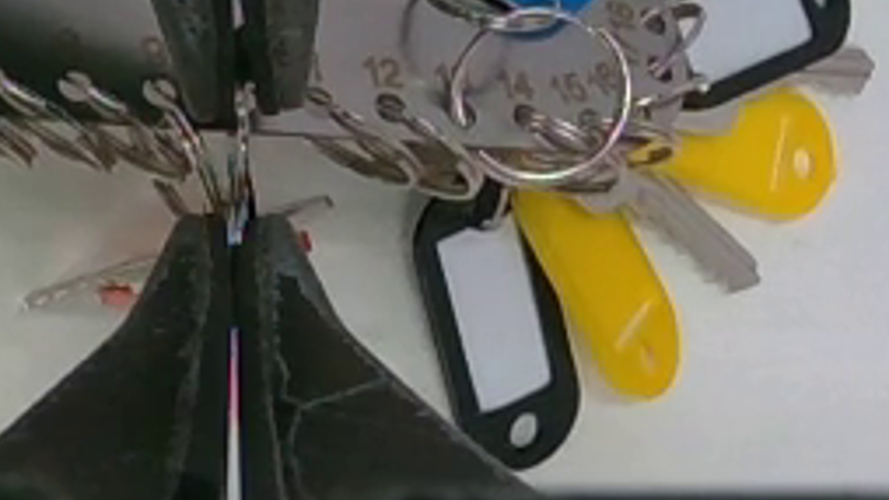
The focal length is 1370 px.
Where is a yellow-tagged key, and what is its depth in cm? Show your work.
Position in the image: (617, 305)
Opposite edges: (565, 307), (648, 262)
Apparent size = √((648 - 565)² + (307 - 262)²) = 94 px
Physical size ≈ 1.6 cm
Distance from the camera = focal length · physical size / apparent size = 1370 · 1.6 / 94 = 23.3 cm
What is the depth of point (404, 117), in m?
0.168
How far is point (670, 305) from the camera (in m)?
0.221
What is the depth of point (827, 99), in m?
0.239
